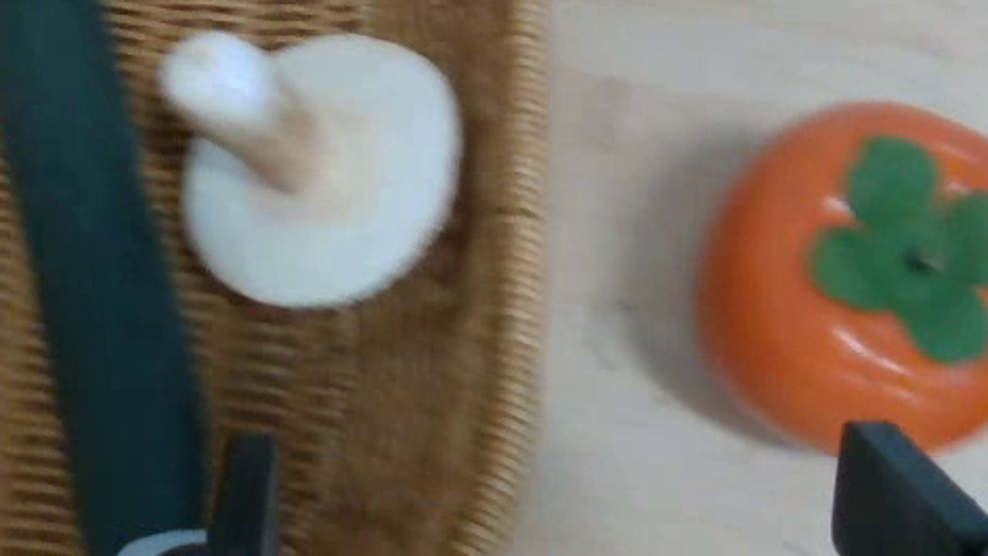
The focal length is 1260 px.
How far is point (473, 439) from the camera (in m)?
0.29
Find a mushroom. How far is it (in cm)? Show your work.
Location: (319, 181)
Edge pixels: (304, 307), (312, 41)
Apparent span = √((312 − 304)² + (307 − 41)²) = 266 px
Real span ≈ 7.1 cm
Depth = focal length × real span ÷ apparent span = 1260 × 7.1 ÷ 266 = 33.6 cm
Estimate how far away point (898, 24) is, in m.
0.36
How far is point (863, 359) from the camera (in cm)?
28.8
